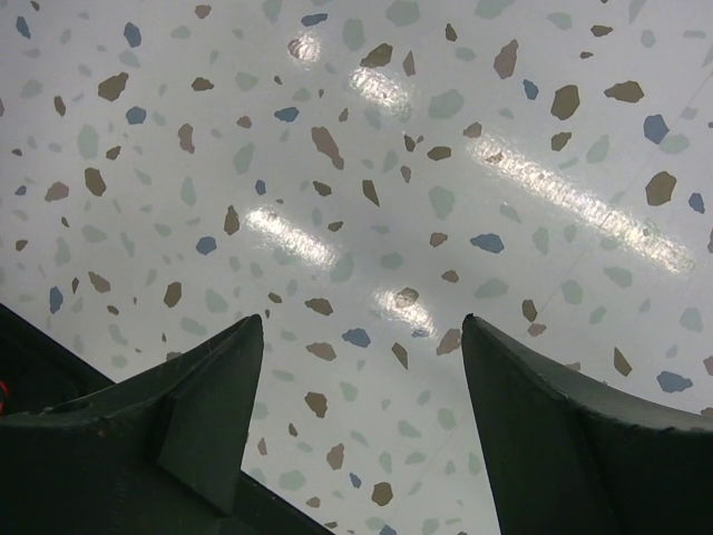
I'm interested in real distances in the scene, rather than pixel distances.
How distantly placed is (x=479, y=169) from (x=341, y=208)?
8.7cm

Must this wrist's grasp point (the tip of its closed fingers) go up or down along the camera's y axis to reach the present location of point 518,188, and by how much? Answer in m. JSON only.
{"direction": "up", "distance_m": 0.068}

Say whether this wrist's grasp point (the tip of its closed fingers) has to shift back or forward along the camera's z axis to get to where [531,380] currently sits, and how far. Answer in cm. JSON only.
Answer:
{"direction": "back", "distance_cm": 5.9}

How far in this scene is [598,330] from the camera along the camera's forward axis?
0.259 meters

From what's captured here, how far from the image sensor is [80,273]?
0.325 metres

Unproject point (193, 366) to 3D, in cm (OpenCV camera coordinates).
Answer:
(-3.8, 2.0, 9.6)

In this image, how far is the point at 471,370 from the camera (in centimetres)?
13.8

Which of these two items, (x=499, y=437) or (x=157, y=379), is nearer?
(x=157, y=379)

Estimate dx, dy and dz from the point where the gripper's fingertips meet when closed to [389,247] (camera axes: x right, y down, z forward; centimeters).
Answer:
(1.6, -3.4, 12.6)

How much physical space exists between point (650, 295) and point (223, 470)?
24.8 centimetres

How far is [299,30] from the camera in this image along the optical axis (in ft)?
0.873

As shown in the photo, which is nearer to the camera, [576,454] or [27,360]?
[576,454]

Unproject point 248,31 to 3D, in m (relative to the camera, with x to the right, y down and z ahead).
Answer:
(-0.073, -0.152, 0.272)

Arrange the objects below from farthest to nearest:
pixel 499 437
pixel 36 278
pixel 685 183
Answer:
pixel 36 278
pixel 685 183
pixel 499 437

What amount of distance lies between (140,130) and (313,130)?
0.124 m

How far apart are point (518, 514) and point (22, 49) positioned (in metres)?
0.405

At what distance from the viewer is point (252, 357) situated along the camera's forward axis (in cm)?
13.3

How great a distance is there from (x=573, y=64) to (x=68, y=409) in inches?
10.73

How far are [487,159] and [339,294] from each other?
123mm

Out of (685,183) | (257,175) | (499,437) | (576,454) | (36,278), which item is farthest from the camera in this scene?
(36,278)

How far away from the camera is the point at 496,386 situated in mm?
112

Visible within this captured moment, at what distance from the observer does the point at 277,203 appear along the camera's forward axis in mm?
286

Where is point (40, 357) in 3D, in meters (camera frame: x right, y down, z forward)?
(-0.252, 0.064, 0.336)

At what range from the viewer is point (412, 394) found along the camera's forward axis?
0.288 m

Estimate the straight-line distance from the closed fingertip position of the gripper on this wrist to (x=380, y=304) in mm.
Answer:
134

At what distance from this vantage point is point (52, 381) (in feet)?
1.093

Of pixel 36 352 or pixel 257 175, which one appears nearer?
pixel 257 175
